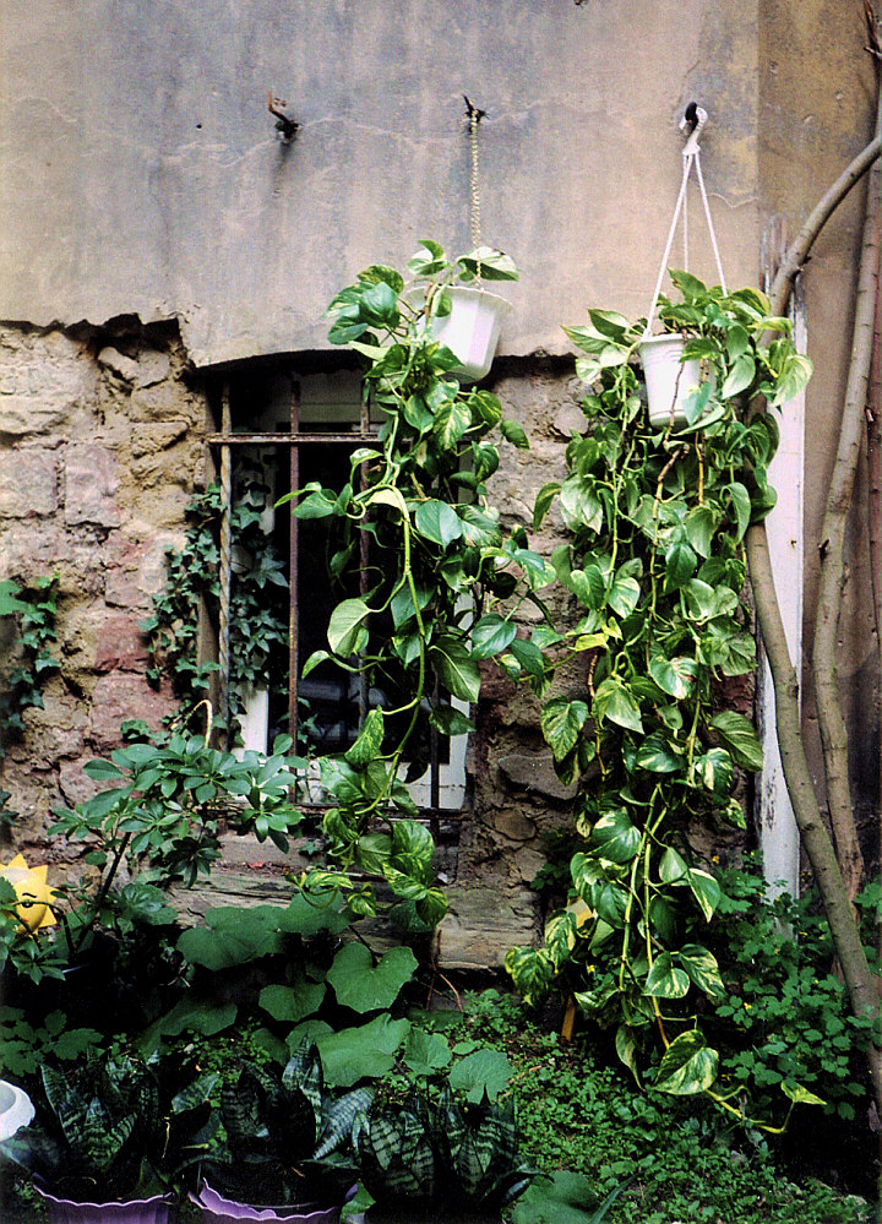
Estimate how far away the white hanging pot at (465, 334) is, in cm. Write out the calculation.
Opposite edges: (482, 290), (458, 380)
Real size: about 24.1 cm
Size in the image = sqrt((482 - 458)^2 + (380 - 290)^2) = 93 px
Focal length: about 940 px
Depth = focal length * real size / size in the image = 940 * 24.1 / 93 = 243.6 cm
